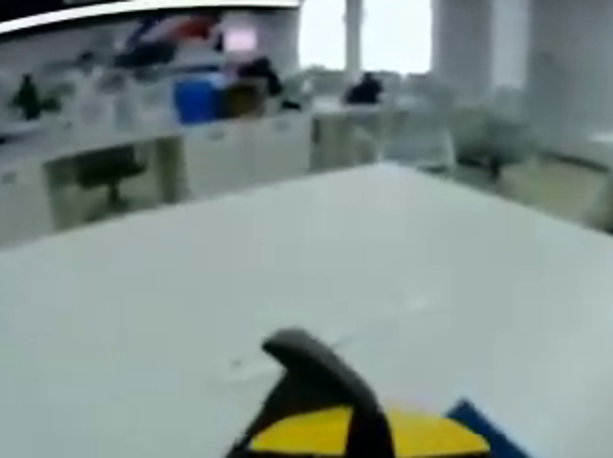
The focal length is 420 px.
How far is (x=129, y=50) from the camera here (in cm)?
526.2

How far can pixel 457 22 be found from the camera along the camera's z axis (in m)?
3.779

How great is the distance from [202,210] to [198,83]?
1633 millimetres

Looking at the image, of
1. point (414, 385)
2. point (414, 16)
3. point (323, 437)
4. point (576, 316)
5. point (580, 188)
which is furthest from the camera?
point (414, 16)

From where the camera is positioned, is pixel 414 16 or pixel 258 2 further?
pixel 258 2

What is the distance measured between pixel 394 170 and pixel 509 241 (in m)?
0.491

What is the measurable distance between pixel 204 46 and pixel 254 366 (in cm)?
582.2

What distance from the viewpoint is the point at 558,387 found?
344 millimetres

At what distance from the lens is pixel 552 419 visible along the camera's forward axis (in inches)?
12.14

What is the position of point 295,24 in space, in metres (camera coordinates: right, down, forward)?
(-0.246, -3.158, 5.979)

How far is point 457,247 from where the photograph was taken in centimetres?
66.4

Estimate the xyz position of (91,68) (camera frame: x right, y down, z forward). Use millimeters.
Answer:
(-3028, -2185, 4965)

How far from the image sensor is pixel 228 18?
5.653 m

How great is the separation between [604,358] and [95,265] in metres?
0.757

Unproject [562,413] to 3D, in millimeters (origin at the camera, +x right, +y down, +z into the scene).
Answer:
(235, 176, 313)

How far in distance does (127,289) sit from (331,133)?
7.031 ft

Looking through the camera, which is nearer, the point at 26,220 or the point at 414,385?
the point at 414,385

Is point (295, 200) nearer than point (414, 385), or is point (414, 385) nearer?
point (414, 385)

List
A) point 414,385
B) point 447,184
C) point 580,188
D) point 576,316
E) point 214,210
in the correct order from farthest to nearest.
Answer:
1. point 580,188
2. point 447,184
3. point 214,210
4. point 576,316
5. point 414,385

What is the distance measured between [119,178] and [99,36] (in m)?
3.874

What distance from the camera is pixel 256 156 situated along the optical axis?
2.367 meters

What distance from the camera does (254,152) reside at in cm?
235.0

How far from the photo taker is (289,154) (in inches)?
97.40
